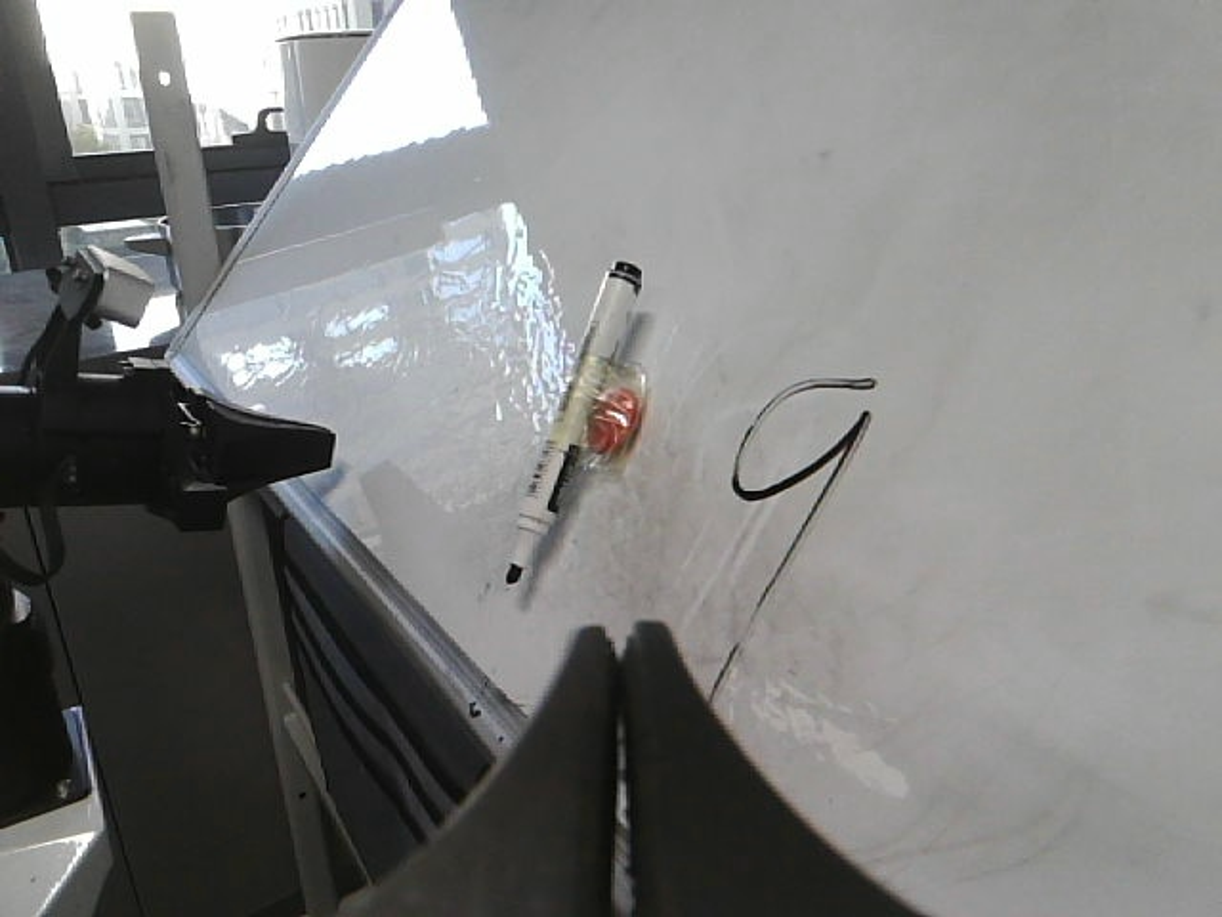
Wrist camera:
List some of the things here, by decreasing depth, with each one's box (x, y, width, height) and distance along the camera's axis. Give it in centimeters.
1. white marker: [506, 262, 136, 323]; 38.1 cm
2. red wrapped candy: [586, 388, 56, 67]; 37.8 cm

